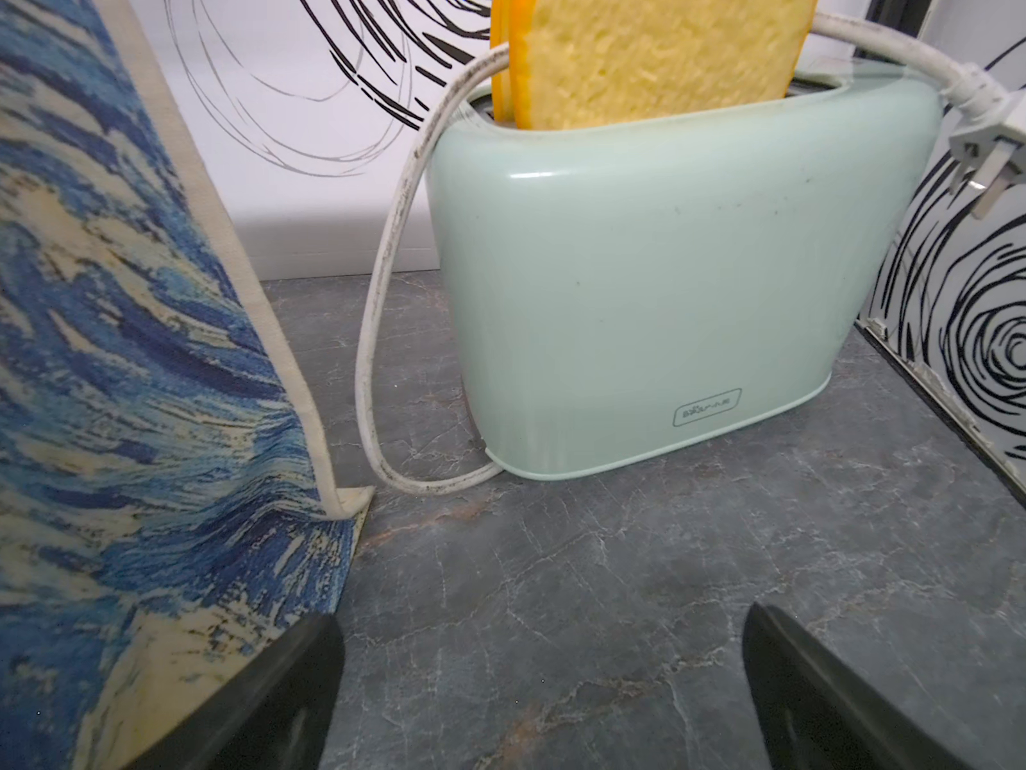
### Quick check: width of the mint toaster?
Options: 938 mm | 340 mm | 564 mm | 204 mm
204 mm

### distance camera the mint toaster
Options: 89 mm | 171 mm
171 mm

